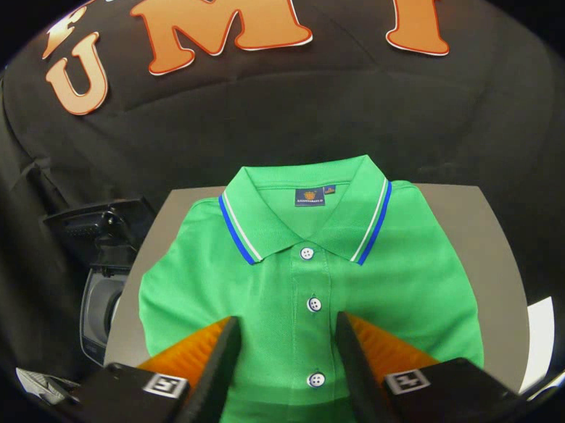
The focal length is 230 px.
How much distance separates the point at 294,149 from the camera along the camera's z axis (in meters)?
0.583

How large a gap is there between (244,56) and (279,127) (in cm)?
22.2

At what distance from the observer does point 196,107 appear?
1.584 ft

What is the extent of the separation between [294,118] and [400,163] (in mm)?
326

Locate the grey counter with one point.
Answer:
[489,249]

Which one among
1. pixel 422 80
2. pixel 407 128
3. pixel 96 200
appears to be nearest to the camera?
pixel 422 80

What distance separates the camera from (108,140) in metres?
0.540

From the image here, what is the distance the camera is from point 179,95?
45.2 cm

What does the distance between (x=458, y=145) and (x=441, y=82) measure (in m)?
0.228

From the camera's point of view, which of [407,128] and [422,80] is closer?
[422,80]

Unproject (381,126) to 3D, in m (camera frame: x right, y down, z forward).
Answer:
(0.241, -0.244, 0.502)

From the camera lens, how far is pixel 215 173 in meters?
0.658

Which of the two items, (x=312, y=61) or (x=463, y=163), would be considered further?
(x=463, y=163)

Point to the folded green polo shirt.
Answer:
[304, 300]

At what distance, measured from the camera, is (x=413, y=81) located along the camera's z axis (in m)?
0.387

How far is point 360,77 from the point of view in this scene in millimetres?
405

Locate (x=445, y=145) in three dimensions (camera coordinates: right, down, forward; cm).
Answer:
(45.5, -22.3, 51.2)

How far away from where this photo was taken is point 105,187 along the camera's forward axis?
71.2 cm

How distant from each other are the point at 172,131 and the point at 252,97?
0.237 m

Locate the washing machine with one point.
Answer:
(101,307)
